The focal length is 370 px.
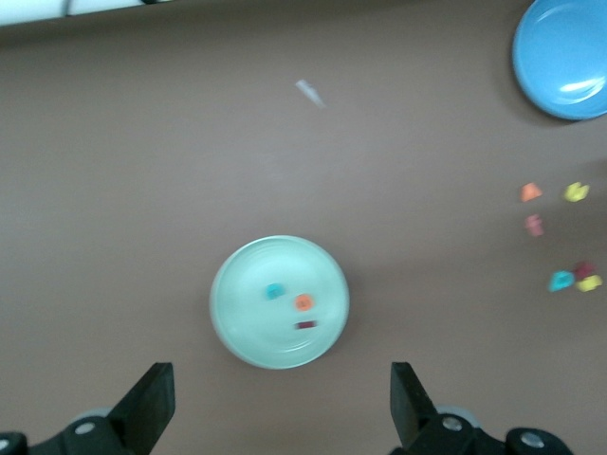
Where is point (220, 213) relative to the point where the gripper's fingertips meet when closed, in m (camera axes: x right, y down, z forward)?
(-0.119, -0.089, 0.388)

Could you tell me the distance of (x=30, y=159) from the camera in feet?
1.775

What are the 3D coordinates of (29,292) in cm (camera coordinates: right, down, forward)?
(-41.8, 9.2, 55.0)

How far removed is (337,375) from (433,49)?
1.702ft

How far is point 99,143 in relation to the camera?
0.543 metres

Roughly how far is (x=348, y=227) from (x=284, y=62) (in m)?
0.266

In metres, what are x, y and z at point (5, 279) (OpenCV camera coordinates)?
(-0.453, 0.072, 0.548)

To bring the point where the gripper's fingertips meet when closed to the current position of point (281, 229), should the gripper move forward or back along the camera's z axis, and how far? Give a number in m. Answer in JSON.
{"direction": "forward", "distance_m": 0.392}

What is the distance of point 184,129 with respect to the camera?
545mm

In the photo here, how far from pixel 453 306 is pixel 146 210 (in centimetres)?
49.2

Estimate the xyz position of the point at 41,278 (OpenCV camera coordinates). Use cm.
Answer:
(-40.0, 7.0, 55.0)

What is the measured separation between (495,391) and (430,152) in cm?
39.1

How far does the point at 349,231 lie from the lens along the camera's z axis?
559 millimetres

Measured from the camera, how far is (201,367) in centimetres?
56.3

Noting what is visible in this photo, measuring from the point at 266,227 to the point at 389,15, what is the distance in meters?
0.367

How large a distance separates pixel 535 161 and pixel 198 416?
653 millimetres

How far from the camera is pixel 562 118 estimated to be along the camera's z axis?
0.547 m

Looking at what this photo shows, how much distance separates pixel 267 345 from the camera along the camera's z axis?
553mm

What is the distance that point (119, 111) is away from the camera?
0.541 m

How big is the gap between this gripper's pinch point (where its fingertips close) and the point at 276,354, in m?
0.405

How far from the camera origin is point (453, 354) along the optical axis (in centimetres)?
57.2

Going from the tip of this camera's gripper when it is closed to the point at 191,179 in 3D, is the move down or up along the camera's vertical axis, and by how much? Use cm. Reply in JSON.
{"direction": "up", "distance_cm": 14.0}
